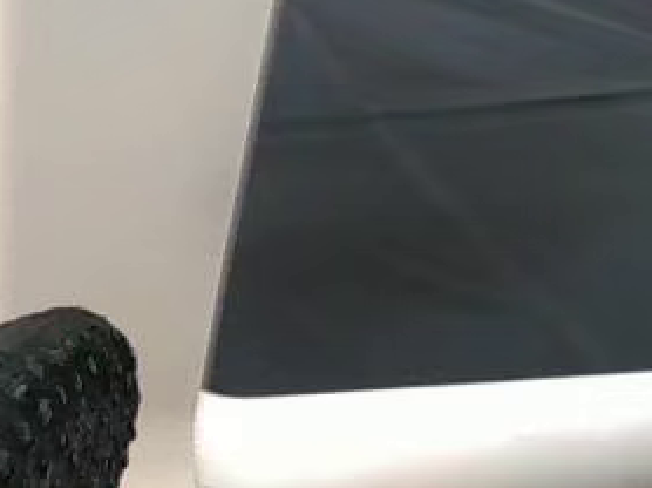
In camera coordinates, the spot at <259, 66> has a depth of 14.1 centimeters.
In camera coordinates, the spot at <334, 188> has a depth of 34.7 centimeters.
In camera coordinates, the spot at <12, 470> has a depth of 7.2 centimeters.
